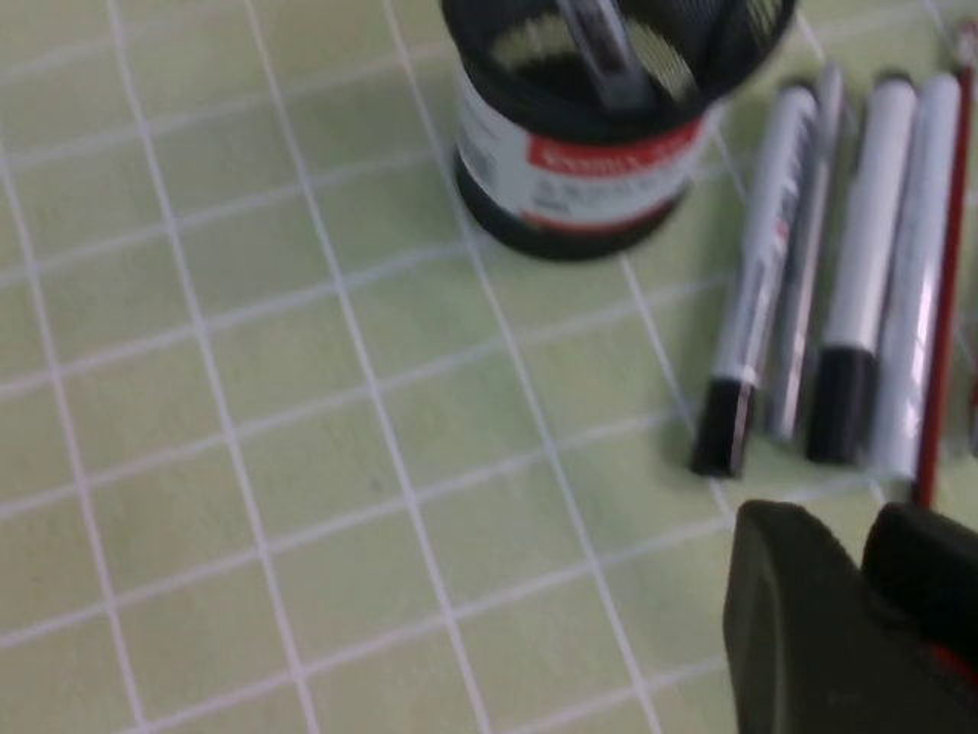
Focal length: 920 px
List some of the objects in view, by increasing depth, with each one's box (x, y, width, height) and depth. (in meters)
- silver pen: [558, 0, 95, 112]; 0.257 m
- black pen holder cup: [442, 0, 354, 260]; 0.258 m
- white marker: [691, 84, 127, 393]; 0.285 m
- white marker: [807, 75, 110, 390]; 0.287 m
- red pencil: [912, 18, 66, 490]; 0.289 m
- white marker: [870, 73, 91, 407]; 0.292 m
- silver pen: [767, 63, 78, 379]; 0.302 m

